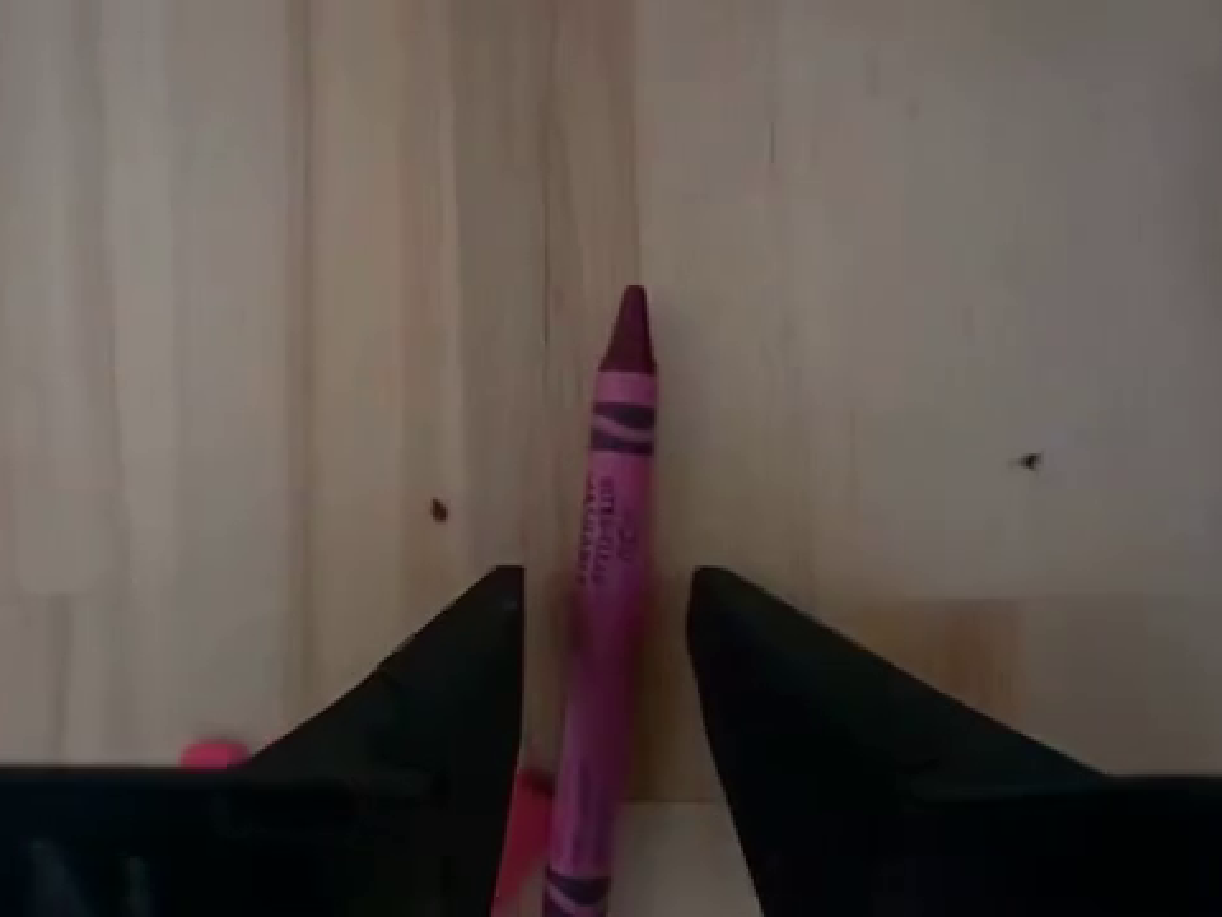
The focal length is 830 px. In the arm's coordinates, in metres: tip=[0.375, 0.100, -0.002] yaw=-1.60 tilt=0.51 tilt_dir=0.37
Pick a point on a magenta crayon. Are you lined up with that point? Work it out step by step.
Magenta crayon: at (612, 485)
Spot straight below the gripper: (618, 609)
Gap right in the image ~ 0.001 m
Gap up in the image ~ 0.016 m
Image right, in the arm's axes = (cos(yaw), sin(yaw)) = (cos(-1.60), sin(-1.60)) = (-0.029, -1.000)
Image up, in the arm's axes = (-sin(yaw), cos(yaw)) = (1.000, -0.029)
Move = gap right * image right + gap up * image up = 0.001 * (-0.029, -1.000) + 0.016 * (1.000, -0.029) = (0.016, -0.001) m
Target = tip + move = (0.375, 0.100) + (0.016, -0.001) = (0.391, 0.099) m
Length of the move = sqrt(0.016**2 + (-0.001)**2) = 0.016 m
Lined up (within 0.02 m)? 0.016 < 0.02, so yes
